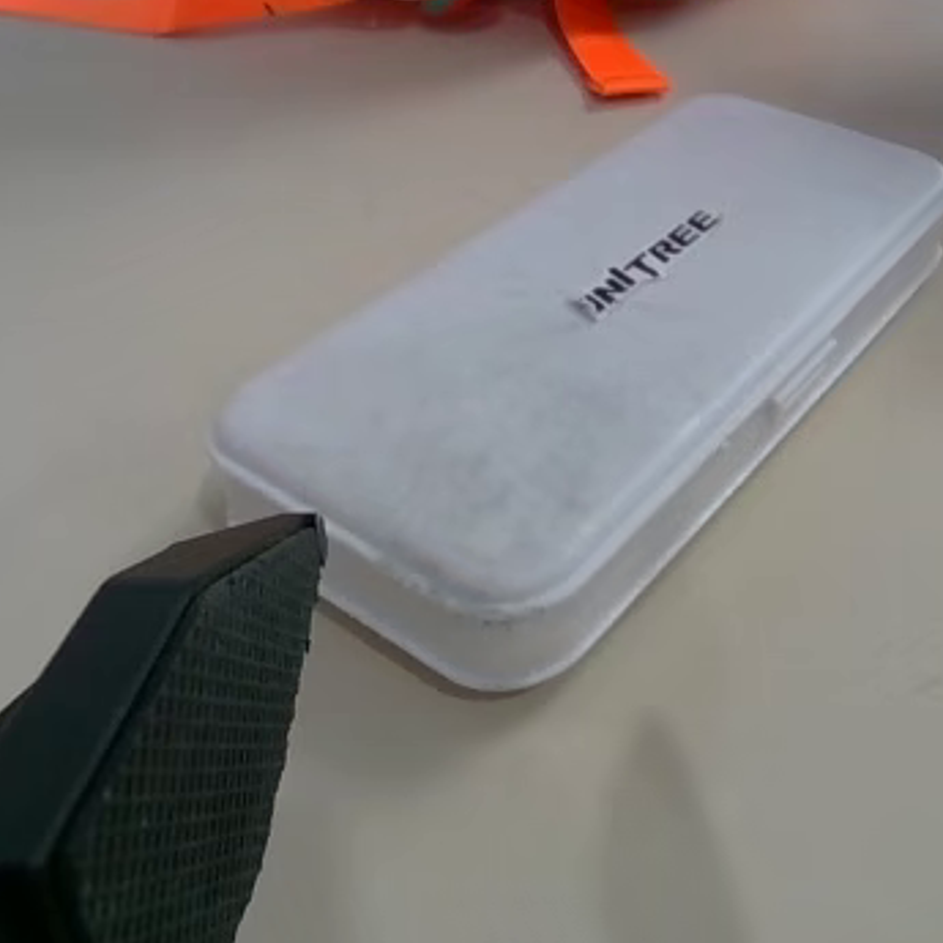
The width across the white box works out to 8cm.
